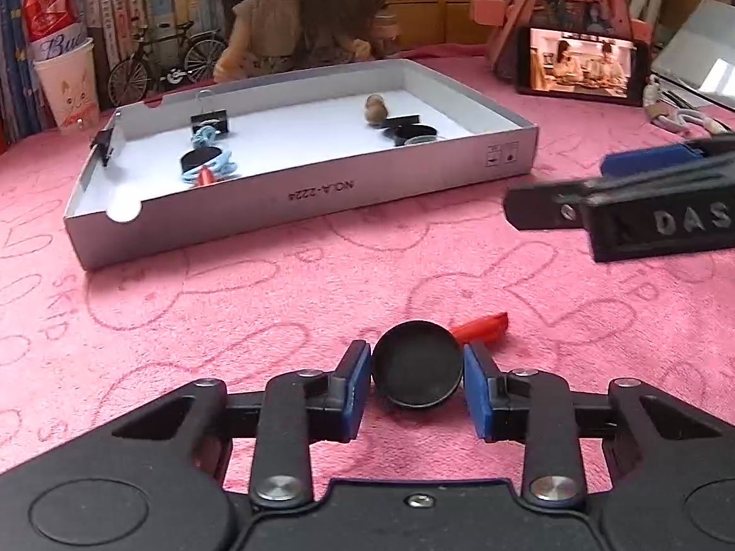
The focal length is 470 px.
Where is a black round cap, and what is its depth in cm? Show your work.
Pixel: (417, 357)
Endpoints: (417, 320), (417, 408)
Size in pixels = 408 - 320 = 88 px
Real size: about 3.2 cm
Distance = focal length * real size / size in pixels = 470 * 3.2 / 88 = 17.1 cm
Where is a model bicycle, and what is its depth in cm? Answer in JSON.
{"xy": [138, 73], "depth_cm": 48.4}
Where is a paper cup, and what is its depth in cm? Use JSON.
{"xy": [65, 76], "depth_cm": 37.9}
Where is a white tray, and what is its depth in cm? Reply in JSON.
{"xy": [302, 144], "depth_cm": 35.7}
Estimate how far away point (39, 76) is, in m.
0.369
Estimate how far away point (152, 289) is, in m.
0.210
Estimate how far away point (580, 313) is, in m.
0.208
